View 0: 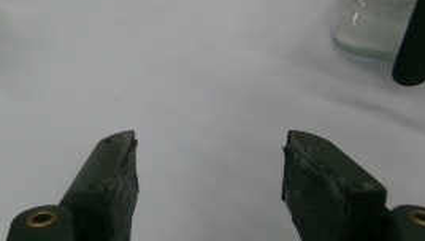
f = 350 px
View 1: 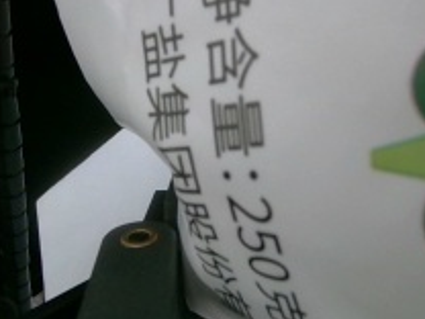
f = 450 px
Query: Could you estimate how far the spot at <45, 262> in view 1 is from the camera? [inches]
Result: 14.1 inches.
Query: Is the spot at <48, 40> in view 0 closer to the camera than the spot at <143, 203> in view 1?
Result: Yes.
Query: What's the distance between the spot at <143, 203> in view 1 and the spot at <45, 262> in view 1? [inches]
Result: 3.7 inches.
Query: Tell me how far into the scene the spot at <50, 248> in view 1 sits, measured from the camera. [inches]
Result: 14.5 inches.
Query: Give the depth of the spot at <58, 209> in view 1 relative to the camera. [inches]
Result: 16.0 inches.
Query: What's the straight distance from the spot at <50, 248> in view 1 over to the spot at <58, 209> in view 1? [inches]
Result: 1.8 inches.
